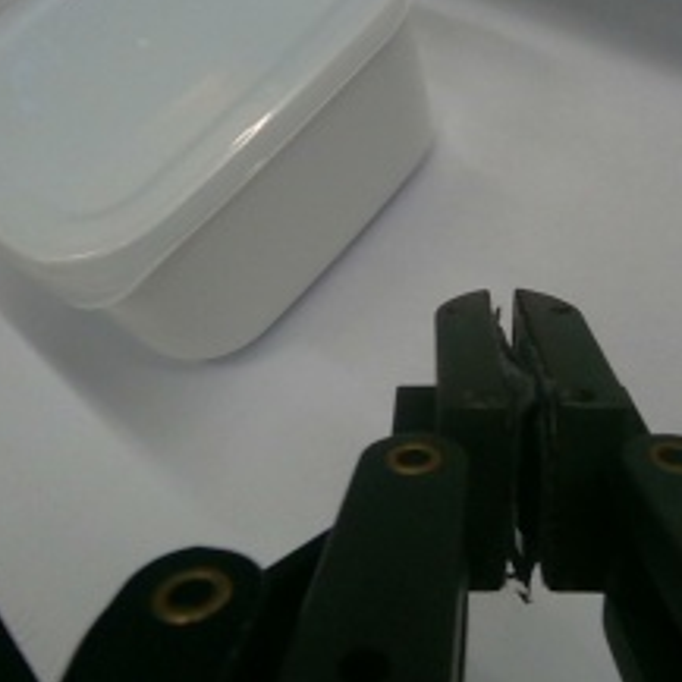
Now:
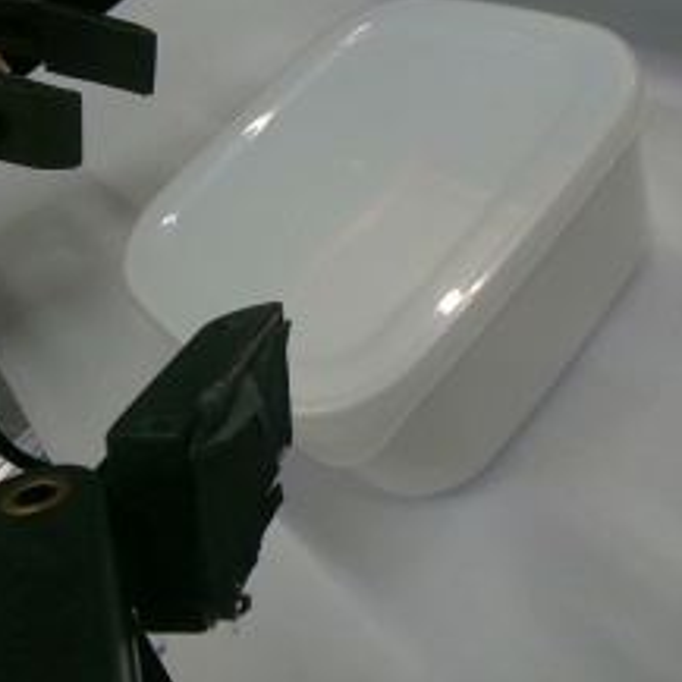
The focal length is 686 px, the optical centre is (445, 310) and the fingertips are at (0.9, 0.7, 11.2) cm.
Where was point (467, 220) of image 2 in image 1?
[231, 97]
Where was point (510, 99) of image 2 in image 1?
out of view
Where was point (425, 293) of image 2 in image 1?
[183, 160]
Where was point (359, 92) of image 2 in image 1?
out of view
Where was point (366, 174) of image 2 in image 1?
[145, 53]
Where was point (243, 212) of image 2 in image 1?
[28, 81]
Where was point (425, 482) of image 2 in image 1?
[197, 346]
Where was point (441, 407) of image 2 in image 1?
[208, 271]
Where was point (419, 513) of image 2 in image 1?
[194, 377]
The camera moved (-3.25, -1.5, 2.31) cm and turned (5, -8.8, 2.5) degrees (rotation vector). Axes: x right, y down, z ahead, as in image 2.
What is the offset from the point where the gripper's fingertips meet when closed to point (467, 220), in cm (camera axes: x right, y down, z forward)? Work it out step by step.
In image 1: (231, 97)
Lens distortion: small
Without the rotation = (231, 97) rotated by (-5, 8.8, -2.5) degrees = (338, 174)
Disparity in x = 338 − 467 = -129 px
Pixels from centre = 338 − 445 = -107 px
Depth = (focal length × move right − pixels from centre × move ahead) / disparity = (686 × (-3.25) − (-107) × 2.31) / (-129) = (-2229.5 − (-247.17)) / (-129) = -1982.33 / (-129) = 15.4 cm
Right of the camera = (x − centre x) × depth / focal length = (467 − 445) × 15.4 / 686 = 0.5 cm
Down from the camera = (y − centre y) × depth / focal length = (220 − 310) × 15.4 / 686 = -2.0 cm
Offset = (right, down, depth) − fingertips = (0.5, -2.0, 15.4) − (0.9, 0.7, 11.2) = (-0.4, -2.7, 4.2) cm
Between the fingers? no
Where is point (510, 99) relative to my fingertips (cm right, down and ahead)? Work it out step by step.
In image 1: out of view, so can't triangulate
Depth ≈ 16.8 cm
Right of the camera = (x − centre x) × depth / focal length = (510 − 445) × 16.8 / 686 = 1.6 cm
Down from the camera = (y − centre y) × depth / focal length = (99 − 310) × 16.8 / 686 = -5.2 cm
Offset = (right, down, depth) − fingertips = (1.6, -5.2, 16.8) − (0.9, 0.7, 11.2) = (0.7, -5.9, 5.6) cm
Between the fingers? no
